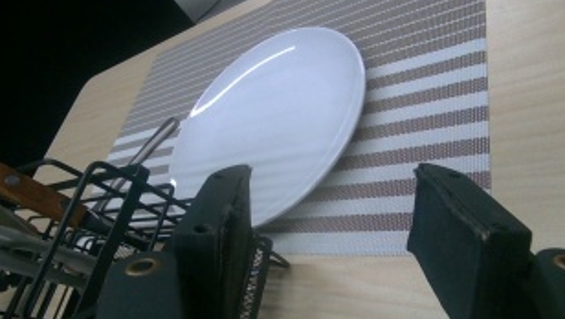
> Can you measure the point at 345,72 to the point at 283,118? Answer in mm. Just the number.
65
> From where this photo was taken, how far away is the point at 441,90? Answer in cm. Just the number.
26.2
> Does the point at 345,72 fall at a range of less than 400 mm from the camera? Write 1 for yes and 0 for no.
1
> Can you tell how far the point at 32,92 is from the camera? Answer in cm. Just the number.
116.5
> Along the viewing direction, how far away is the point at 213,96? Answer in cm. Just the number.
40.7
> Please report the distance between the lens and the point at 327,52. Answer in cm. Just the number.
33.6
